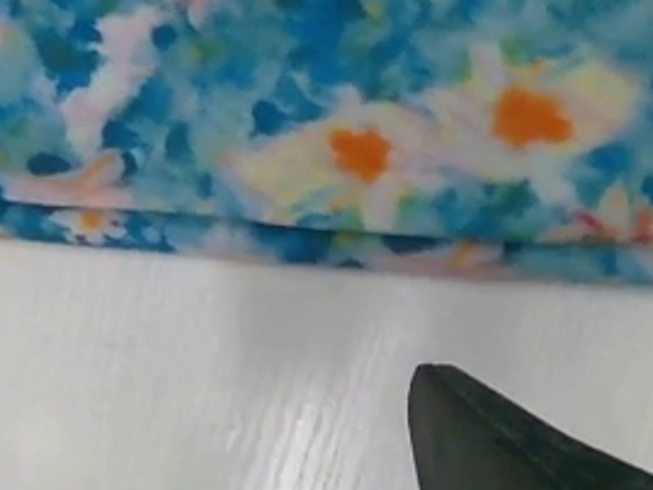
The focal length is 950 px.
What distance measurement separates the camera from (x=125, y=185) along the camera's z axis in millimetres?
244

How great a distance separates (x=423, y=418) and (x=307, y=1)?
0.421 feet

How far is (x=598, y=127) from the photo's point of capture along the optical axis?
0.721ft

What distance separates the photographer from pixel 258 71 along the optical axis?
24.0 cm

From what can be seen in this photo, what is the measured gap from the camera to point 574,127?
0.725 ft

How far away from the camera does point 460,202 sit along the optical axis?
0.741 ft

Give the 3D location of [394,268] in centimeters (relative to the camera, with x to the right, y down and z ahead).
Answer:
(1.6, 0.6, 23.7)

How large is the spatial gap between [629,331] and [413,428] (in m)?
0.10

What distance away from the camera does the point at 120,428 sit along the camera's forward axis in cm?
25.5

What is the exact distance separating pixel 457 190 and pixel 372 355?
0.153 ft

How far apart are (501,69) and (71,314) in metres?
0.13

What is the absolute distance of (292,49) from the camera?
0.24 metres

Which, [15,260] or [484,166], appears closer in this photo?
[484,166]

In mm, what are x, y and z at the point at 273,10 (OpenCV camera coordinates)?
(-14, -58, 238)

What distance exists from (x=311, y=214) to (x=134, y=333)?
6.0 cm

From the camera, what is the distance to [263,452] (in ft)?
0.81

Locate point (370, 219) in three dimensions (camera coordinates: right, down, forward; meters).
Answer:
(0.010, -0.006, 0.230)

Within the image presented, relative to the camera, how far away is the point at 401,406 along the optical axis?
0.24 metres

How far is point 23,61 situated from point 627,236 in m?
0.16
